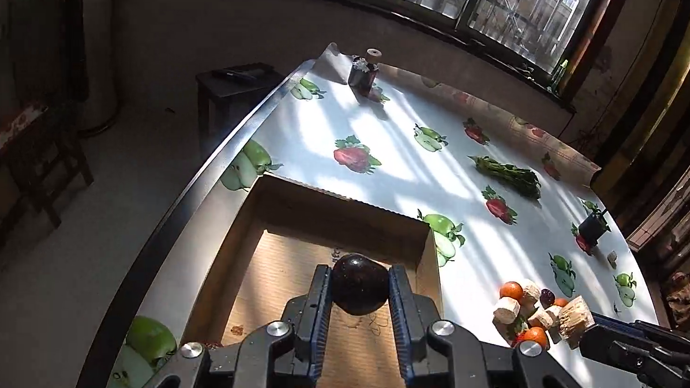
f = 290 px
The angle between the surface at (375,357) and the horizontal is 2°.
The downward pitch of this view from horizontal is 43°.
